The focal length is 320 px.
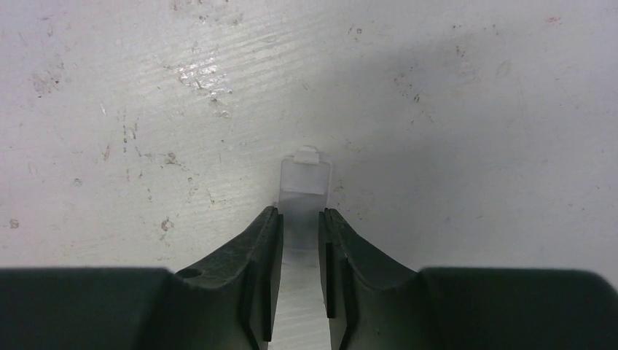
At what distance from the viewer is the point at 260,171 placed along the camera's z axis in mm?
145

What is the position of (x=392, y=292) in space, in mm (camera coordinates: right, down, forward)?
(12, 17, 44)

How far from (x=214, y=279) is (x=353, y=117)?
0.09 m

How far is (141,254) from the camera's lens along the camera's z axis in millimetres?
159

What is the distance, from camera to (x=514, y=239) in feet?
0.49

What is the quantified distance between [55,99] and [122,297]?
0.491 ft

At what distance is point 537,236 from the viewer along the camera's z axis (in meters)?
0.15

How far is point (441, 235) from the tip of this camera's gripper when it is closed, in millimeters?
68

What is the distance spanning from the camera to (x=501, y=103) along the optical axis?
0.439ft

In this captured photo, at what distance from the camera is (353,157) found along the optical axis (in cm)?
14.2

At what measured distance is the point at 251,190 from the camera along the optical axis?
14.8 centimetres

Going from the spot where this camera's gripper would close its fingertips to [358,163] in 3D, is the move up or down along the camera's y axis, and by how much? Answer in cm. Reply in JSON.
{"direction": "up", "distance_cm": 2.3}

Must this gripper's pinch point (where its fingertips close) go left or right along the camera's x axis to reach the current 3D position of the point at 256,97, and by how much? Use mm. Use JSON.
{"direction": "left", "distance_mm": 18}

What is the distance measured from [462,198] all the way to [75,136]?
0.592 ft

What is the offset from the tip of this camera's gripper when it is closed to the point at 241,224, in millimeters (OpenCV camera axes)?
(-28, 6, 4)

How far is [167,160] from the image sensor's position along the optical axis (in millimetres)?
145

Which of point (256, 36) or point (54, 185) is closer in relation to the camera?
point (256, 36)

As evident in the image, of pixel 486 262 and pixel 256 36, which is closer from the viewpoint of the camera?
pixel 256 36

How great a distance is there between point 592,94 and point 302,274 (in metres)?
0.15

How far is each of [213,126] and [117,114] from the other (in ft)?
0.14

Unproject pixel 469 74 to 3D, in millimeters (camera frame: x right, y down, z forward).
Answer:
(68, -42, 131)

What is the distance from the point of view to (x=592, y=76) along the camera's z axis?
130mm

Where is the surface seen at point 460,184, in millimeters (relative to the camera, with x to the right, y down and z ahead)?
(71, 5, 144)

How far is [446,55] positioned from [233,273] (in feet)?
0.39
